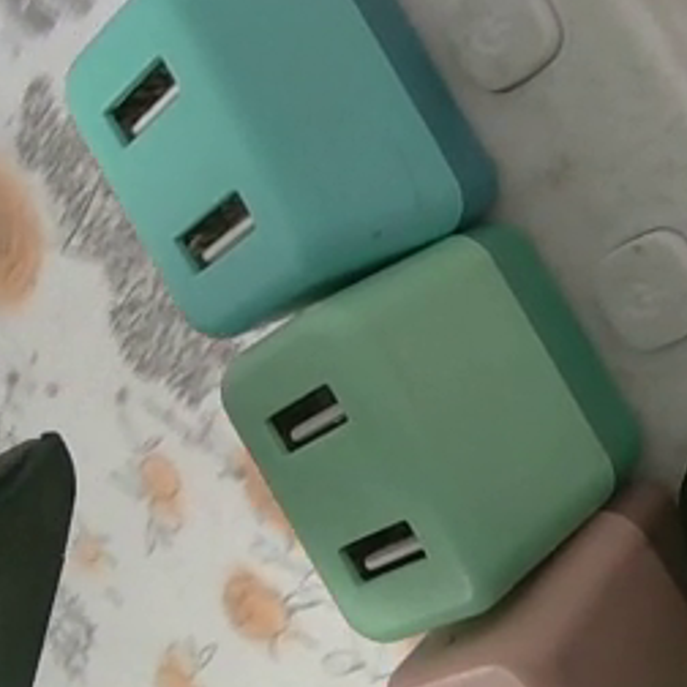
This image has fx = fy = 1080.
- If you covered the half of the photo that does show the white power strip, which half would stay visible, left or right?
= left
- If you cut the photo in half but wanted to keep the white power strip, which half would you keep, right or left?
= right
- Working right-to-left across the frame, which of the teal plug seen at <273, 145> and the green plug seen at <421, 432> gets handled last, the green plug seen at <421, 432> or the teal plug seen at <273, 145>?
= the teal plug
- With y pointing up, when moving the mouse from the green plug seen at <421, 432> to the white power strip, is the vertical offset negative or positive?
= positive
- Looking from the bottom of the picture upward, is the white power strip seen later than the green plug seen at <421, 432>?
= yes
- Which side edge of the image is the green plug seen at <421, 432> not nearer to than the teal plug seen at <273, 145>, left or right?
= left
